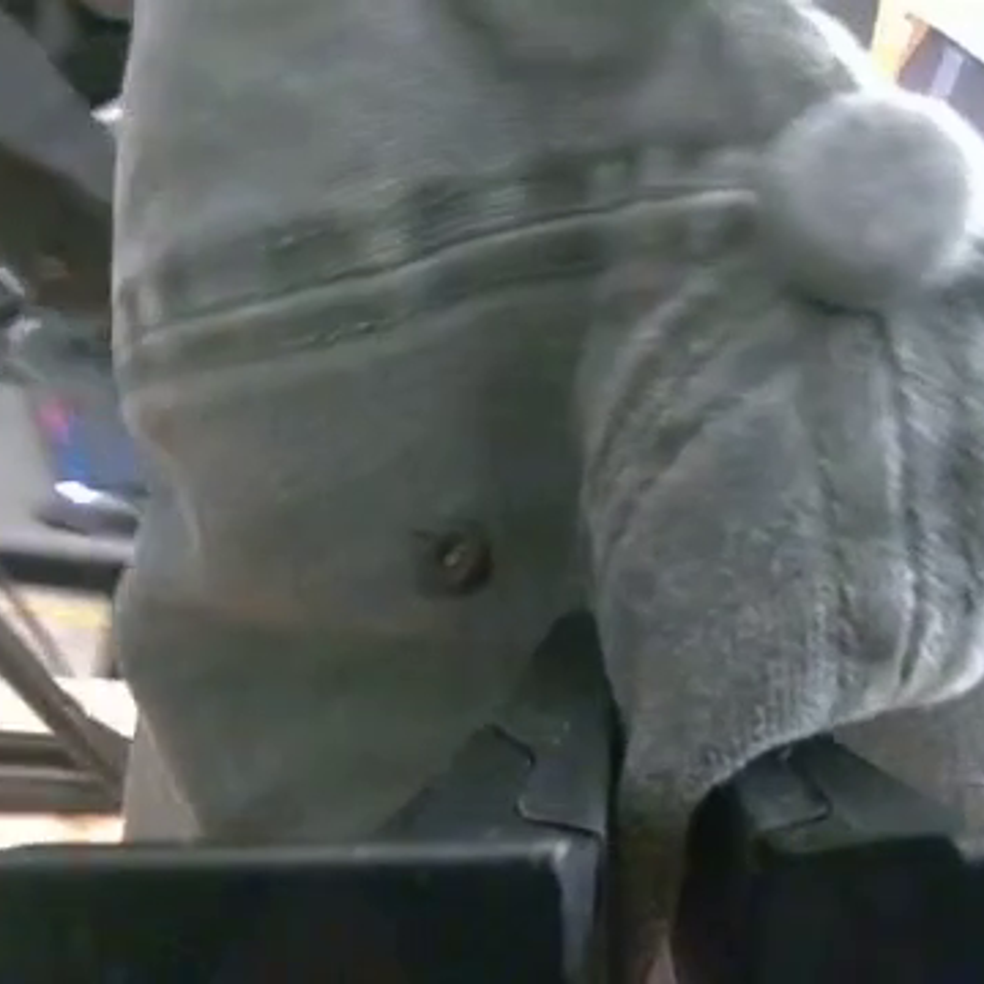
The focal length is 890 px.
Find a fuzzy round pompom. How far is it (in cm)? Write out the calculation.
Position in the image: (876, 189)
Edge pixels: (794, 278), (957, 115)
Apparent size = √((957 − 794)² + (278 − 115)²) = 231 px
True size ≈ 2.3 cm
Depth = focal length × true size / apparent size = 890 × 2.3 / 231 = 8.9 cm
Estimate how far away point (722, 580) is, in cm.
7.6
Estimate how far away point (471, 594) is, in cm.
9.8
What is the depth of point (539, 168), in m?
0.09
